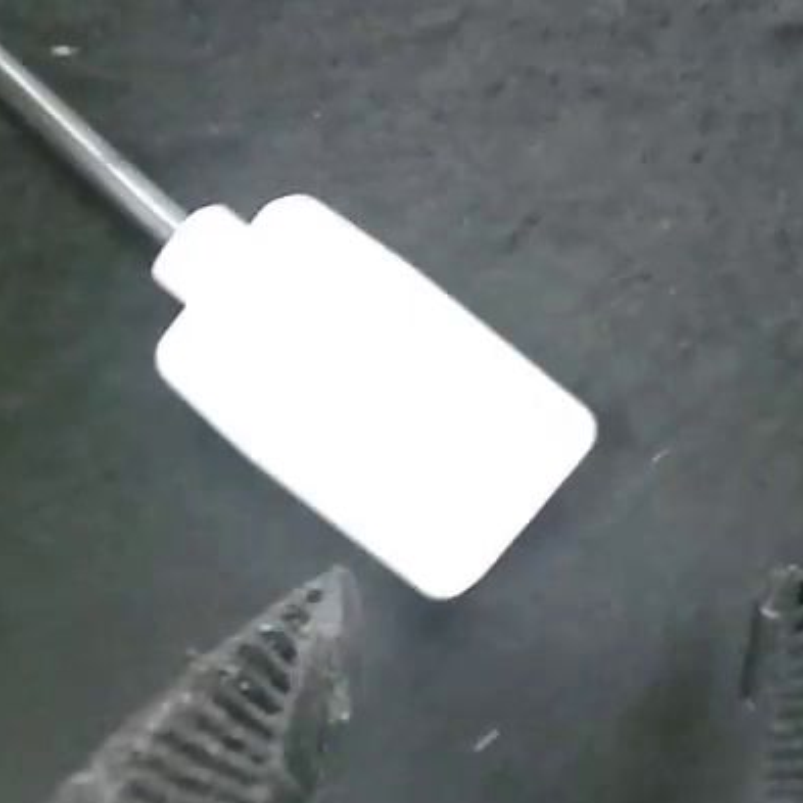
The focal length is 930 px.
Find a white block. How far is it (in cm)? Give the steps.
Location: (379, 387)
Endpoints: (174, 236), (527, 521)
Size in pixels = sqrt((527 - 174)^2 + (521 - 236)^2) = 454 px
Actual size: about 5.6 cm
Depth = focal length * actual size / size in pixels = 930 * 5.6 / 454 = 11.5 cm
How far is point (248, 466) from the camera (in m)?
0.132
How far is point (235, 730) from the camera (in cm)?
9.5
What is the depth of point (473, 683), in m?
0.141
